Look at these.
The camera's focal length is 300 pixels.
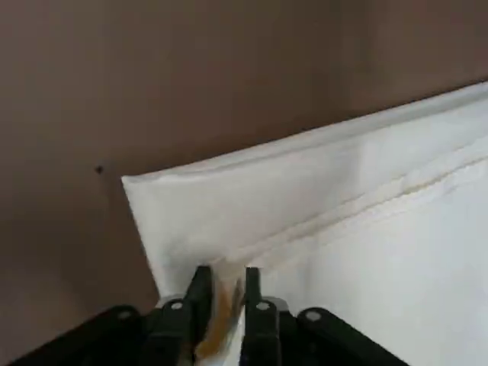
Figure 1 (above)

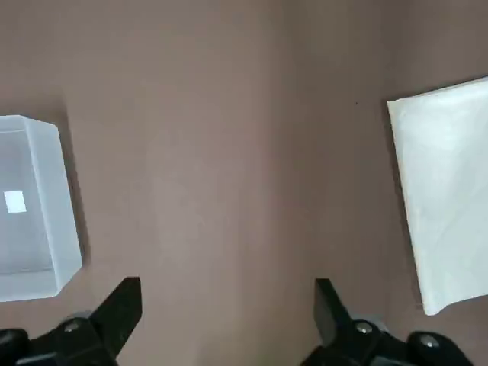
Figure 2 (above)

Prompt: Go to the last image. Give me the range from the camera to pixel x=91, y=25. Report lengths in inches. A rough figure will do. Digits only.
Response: 22

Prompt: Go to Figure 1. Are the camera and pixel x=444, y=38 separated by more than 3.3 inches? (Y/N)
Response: Y.

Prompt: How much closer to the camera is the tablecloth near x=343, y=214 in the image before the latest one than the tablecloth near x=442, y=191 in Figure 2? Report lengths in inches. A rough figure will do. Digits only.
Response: 17

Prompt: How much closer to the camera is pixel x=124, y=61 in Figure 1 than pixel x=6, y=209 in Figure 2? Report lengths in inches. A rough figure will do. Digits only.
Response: 18

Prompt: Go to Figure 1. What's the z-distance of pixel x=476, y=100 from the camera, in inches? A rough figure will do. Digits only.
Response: 8

